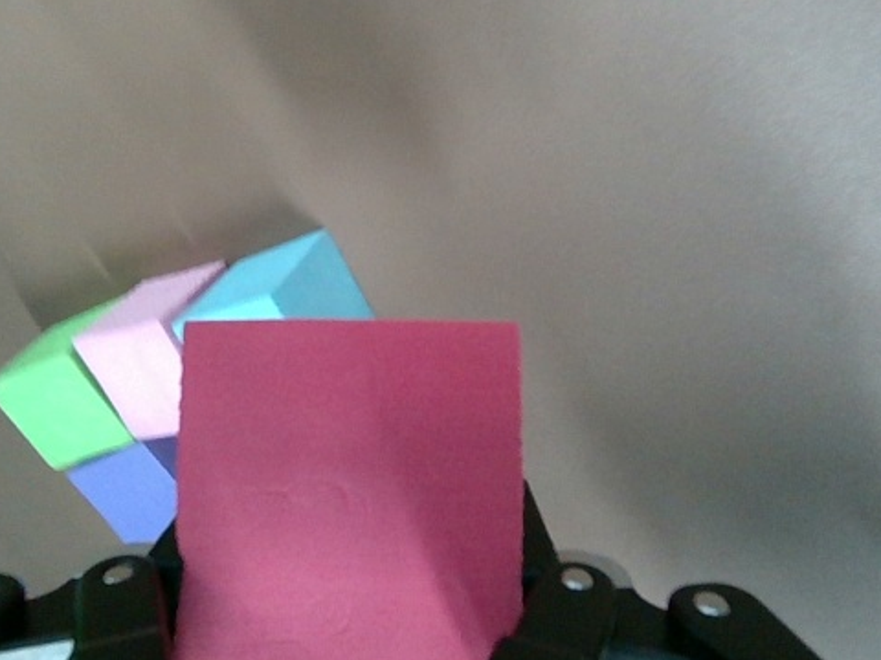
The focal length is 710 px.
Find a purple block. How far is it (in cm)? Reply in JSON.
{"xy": [131, 488], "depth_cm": 37.5}
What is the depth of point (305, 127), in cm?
31.8
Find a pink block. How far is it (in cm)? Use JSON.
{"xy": [351, 479], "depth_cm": 12.1}
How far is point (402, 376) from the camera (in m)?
0.122
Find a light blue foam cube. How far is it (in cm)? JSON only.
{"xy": [298, 281], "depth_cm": 30.7}
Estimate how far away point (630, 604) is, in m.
0.115
